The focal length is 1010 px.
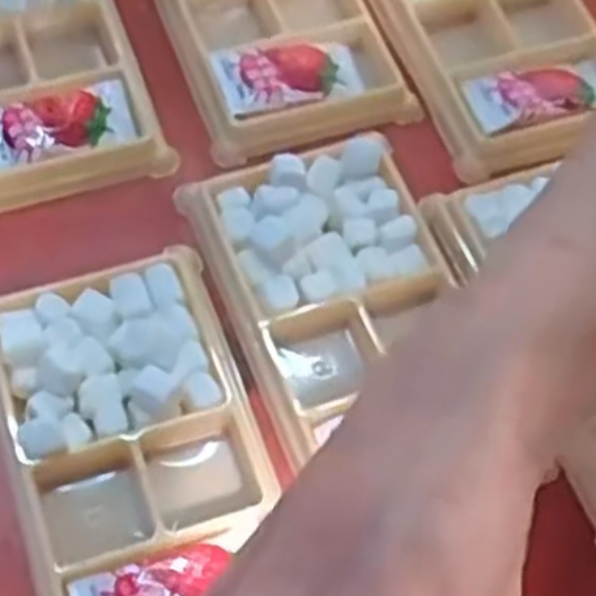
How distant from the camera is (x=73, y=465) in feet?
0.974

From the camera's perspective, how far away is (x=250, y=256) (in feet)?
1.089

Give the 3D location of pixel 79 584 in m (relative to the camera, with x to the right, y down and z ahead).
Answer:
(-0.062, 0.081, 0.279)

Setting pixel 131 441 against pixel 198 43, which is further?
pixel 198 43

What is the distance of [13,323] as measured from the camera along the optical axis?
0.311 m

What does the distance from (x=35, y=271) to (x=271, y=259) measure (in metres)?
0.084

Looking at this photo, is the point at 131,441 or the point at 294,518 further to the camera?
the point at 131,441

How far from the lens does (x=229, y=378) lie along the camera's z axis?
31.6 cm

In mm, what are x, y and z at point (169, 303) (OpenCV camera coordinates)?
(-42, 2, 322)

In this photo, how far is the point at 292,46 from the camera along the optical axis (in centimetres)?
38.1

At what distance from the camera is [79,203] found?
1.156 feet

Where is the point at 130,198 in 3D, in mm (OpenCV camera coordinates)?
(-60, -36, 358)

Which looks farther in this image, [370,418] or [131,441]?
[131,441]

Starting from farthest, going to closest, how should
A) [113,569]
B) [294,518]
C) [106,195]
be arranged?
[106,195]
[113,569]
[294,518]

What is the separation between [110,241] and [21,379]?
0.071 m

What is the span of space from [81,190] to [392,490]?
9.01 inches

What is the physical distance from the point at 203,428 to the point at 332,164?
0.345ft

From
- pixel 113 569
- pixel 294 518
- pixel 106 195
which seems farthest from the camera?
pixel 106 195

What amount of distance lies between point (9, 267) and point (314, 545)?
0.221 meters

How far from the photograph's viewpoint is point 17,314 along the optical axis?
0.314 meters

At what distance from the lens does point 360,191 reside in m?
0.353

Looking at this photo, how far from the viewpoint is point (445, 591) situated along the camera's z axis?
145 millimetres
